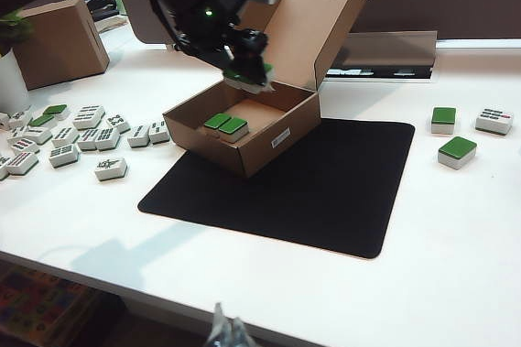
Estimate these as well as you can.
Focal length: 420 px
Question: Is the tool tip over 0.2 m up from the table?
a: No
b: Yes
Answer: b: Yes

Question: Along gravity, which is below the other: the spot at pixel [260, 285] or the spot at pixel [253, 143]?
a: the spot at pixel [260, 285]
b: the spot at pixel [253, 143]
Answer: a: the spot at pixel [260, 285]

